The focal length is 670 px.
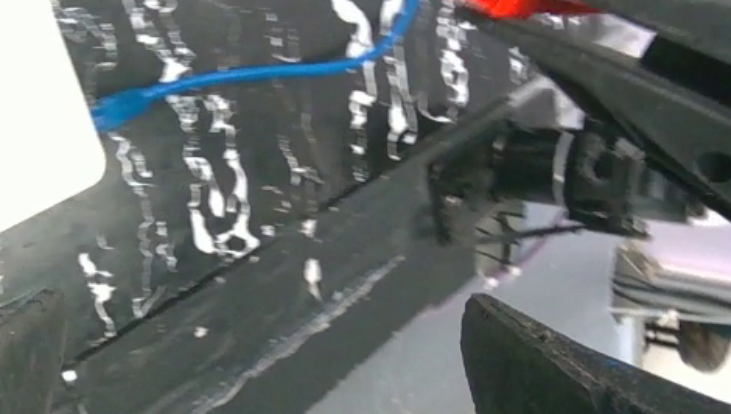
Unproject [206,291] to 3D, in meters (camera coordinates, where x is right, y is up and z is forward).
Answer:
(-0.088, -0.047, 0.360)

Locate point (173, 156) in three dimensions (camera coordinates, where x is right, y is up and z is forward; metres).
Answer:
(-0.096, 0.025, 0.328)

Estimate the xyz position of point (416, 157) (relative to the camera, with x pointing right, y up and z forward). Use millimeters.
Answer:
(34, 35, 495)

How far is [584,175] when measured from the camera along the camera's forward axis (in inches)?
19.57

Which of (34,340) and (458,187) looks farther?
(458,187)

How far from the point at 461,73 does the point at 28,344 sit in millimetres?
448

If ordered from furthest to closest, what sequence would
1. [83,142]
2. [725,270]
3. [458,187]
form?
[725,270], [458,187], [83,142]

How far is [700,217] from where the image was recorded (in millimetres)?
480

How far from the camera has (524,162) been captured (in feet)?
1.77

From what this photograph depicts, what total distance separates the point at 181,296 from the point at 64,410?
0.08 m

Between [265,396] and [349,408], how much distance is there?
89 mm

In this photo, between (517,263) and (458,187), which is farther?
(517,263)

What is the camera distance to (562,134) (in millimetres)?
534

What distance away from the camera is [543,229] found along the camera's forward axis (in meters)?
0.63

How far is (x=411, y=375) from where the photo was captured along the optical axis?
0.53 meters

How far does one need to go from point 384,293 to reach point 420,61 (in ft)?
0.54

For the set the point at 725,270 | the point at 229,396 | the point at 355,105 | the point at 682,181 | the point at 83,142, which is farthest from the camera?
the point at 725,270

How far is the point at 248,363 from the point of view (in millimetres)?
390

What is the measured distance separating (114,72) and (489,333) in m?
0.23

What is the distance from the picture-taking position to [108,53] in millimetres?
294

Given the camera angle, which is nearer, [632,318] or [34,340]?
[34,340]

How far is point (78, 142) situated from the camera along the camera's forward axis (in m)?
0.26

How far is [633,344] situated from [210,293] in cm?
73.3
